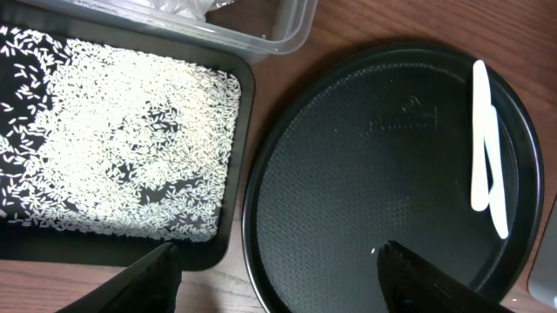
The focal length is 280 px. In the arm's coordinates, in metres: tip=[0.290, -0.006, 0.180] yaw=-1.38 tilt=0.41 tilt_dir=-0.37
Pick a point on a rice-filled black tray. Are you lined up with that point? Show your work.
Rice-filled black tray: pixel (45, 239)
Spot straight below the gripper: (238, 170)
Error right in the picture ≈ -0.166 m
Error up in the picture ≈ -0.057 m
Picture right, in the arm's axes = (cos(yaw), sin(yaw)) = (cos(-1.38), sin(-1.38)) = (0.190, -0.982)
Picture up, in the arm's axes = (-sin(yaw), cos(yaw)) = (0.982, 0.190)
Move = error right × picture right + error up × picture up = -0.166 × (0.190, -0.982) + (-0.057) × (0.982, 0.190) = (-0.088, 0.152) m
Target = tip + move = (0.290, -0.006) + (-0.088, 0.152) = (0.202, 0.146) m
Distance to move = √((-0.088)² + 0.152²) = 0.176 m
Lined up (within 0.02 m)? 0.176 ≥ 0.02, so no
